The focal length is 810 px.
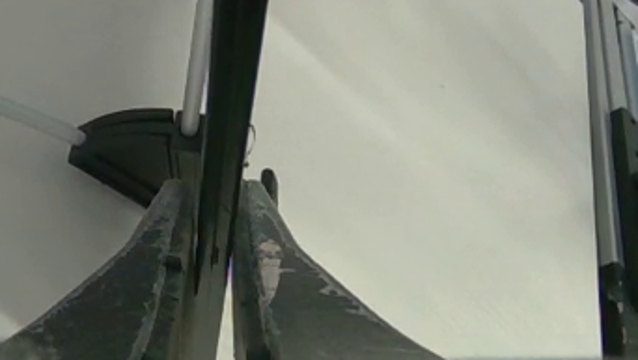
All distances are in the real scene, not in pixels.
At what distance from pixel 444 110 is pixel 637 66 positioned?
14.59 inches

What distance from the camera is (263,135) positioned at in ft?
1.060

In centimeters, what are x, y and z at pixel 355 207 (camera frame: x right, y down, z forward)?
(1.4, 1.1, 34.9)

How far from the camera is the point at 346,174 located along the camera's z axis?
0.355m

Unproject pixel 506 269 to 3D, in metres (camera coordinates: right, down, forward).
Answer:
(0.092, 0.044, 0.423)

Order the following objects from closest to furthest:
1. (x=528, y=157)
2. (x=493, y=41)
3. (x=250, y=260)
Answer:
(x=250, y=260) → (x=528, y=157) → (x=493, y=41)

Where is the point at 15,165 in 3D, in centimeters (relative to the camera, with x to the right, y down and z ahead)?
(-9.0, -0.4, 23.0)

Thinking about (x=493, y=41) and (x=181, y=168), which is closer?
(x=181, y=168)

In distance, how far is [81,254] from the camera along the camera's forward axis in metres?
0.234

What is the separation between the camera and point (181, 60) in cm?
30.3

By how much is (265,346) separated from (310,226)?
0.803 ft

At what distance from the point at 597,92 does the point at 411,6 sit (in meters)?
0.232

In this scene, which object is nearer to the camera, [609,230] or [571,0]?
[609,230]

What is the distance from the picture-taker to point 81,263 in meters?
0.233

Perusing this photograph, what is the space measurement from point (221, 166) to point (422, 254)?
0.270 m

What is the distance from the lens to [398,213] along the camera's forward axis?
37.1 cm

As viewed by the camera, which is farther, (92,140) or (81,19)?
(81,19)

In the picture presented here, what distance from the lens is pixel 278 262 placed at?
0.336 ft

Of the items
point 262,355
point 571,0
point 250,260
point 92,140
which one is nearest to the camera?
point 262,355

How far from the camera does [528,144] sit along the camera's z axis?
51.1cm

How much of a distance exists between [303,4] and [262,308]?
31.5 cm

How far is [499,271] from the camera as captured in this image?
41.5 centimetres

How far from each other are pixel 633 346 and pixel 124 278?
42.9 cm
